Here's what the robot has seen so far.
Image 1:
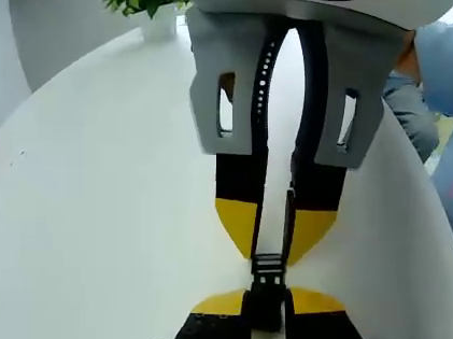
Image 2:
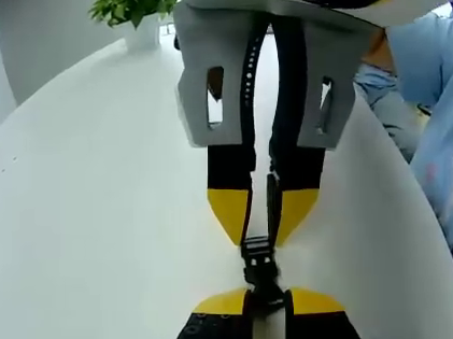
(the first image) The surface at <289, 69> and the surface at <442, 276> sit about 0.362 metres from each other.
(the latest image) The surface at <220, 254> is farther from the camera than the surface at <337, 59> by 0.061 metres.
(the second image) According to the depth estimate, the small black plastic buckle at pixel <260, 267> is 0.128 metres from the camera.
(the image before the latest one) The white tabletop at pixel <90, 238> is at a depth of 0.161 metres.
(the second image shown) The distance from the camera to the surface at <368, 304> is 0.101 metres.
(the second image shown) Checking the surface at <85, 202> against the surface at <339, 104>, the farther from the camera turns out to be the surface at <85, 202>.
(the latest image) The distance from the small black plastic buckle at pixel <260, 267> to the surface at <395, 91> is 0.938 metres.
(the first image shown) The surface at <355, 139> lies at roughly 0.084 metres from the camera.
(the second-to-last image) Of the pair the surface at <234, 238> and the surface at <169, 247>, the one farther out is the surface at <169, 247>.
